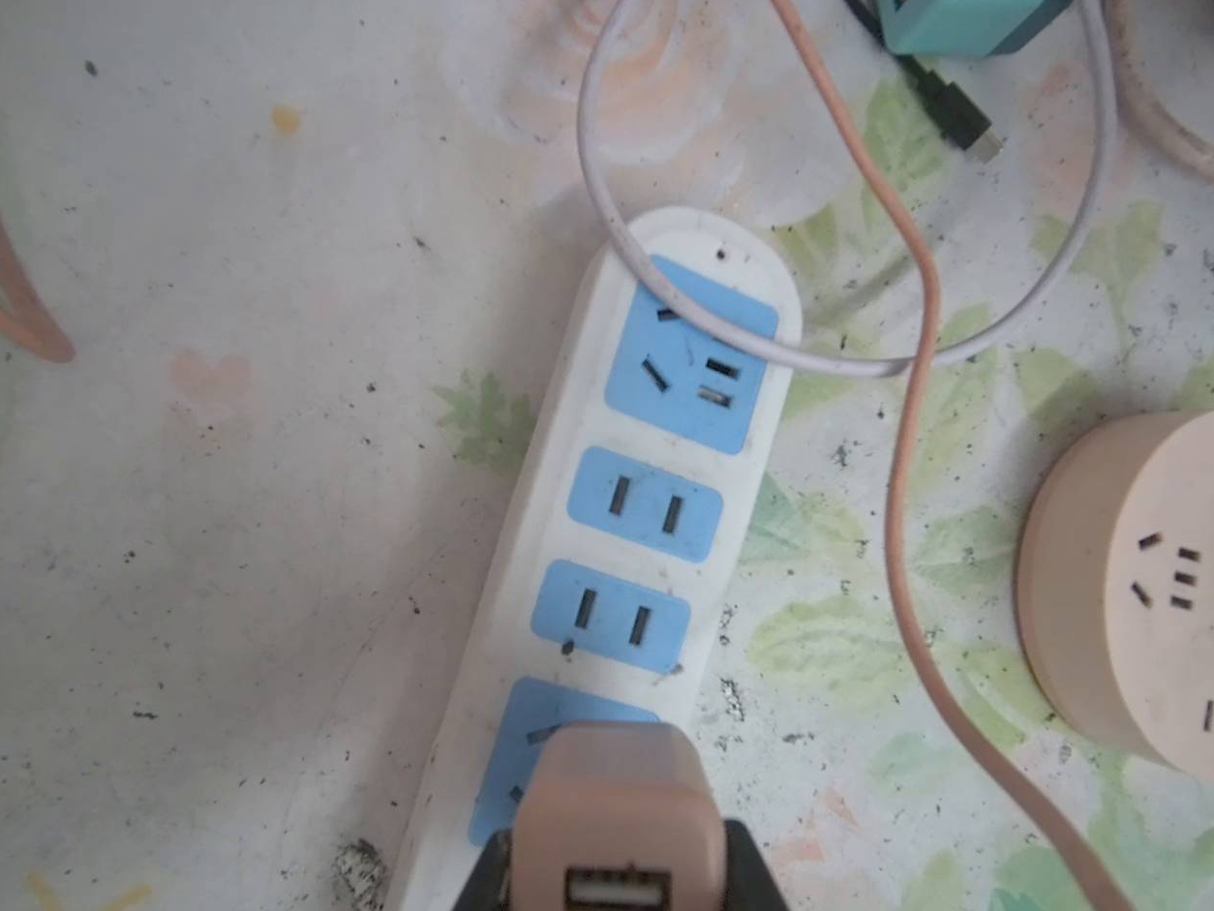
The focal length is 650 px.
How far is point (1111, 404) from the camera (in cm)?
21.0
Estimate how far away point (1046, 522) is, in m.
0.19
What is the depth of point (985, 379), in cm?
19.8
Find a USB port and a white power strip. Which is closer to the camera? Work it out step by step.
USB port: at (597, 890), depth ≈ 7.6 cm
White power strip: at (591, 640), depth ≈ 14.1 cm
Depths: 7.6 < 14.1
Closer: USB port
